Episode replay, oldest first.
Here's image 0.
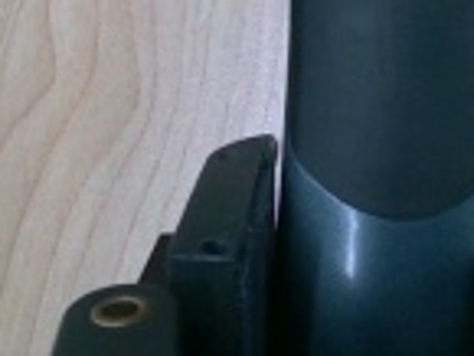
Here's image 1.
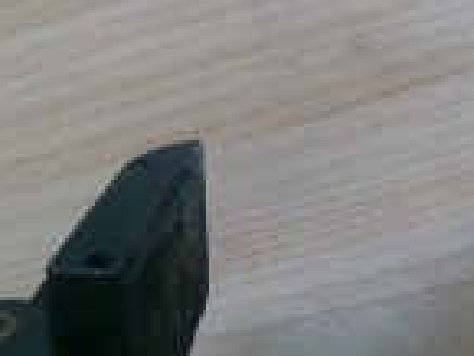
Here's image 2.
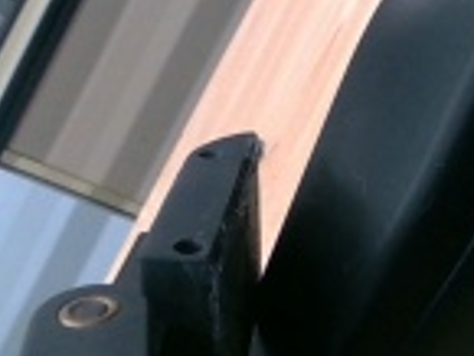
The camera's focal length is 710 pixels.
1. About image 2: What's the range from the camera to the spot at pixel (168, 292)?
74 mm.
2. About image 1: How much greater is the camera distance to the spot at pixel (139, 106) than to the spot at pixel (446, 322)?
38 mm.
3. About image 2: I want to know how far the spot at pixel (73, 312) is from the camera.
72 mm.
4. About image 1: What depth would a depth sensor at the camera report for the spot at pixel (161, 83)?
168 mm.
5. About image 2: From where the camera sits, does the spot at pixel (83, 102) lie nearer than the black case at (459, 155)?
No.
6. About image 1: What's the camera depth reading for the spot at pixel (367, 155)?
149 mm.
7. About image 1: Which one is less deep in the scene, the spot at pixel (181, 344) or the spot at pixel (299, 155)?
The spot at pixel (181, 344).
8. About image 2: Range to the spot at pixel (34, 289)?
1521 mm.
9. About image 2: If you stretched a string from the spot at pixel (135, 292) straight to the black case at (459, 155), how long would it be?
35 mm.
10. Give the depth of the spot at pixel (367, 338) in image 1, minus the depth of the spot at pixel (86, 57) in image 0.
-69 mm.
